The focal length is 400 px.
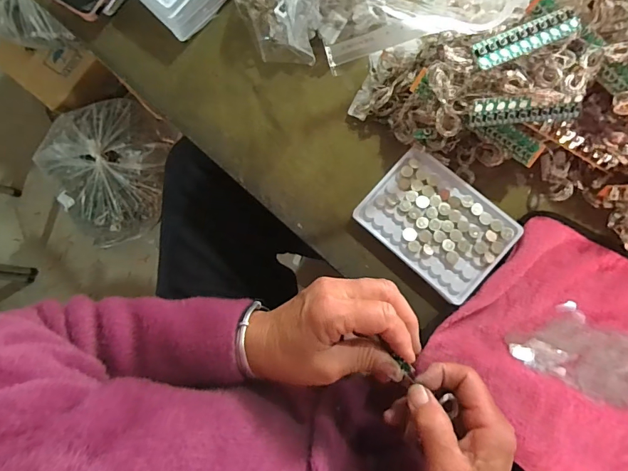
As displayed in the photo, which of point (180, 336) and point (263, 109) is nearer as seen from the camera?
point (180, 336)

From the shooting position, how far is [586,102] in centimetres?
36.5

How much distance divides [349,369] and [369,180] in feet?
0.63

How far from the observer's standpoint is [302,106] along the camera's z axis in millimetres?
429

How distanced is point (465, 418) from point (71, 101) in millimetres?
1291

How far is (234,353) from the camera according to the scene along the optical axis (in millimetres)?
304

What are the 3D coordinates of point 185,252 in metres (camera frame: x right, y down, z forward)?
(-0.173, 0.023, 0.538)

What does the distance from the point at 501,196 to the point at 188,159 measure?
1.219 feet

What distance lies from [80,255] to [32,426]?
44.42 inches

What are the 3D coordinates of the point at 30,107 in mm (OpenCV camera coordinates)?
(-915, -413, 1296)

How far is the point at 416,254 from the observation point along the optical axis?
37.5cm

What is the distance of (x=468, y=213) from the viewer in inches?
14.70

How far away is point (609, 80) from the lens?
1.052ft

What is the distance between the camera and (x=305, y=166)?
41.6cm

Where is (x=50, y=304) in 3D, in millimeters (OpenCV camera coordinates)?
(-219, 57, 333)

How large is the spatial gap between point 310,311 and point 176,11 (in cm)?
33.9

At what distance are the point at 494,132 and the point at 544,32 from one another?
0.08 metres

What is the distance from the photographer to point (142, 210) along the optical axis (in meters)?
1.05

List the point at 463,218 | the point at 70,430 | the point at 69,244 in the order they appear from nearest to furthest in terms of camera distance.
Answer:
the point at 70,430, the point at 463,218, the point at 69,244

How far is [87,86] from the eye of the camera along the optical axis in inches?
46.13

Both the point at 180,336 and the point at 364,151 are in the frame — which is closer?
the point at 180,336

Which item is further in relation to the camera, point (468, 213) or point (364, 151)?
point (364, 151)

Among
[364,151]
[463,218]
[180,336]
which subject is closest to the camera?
[180,336]
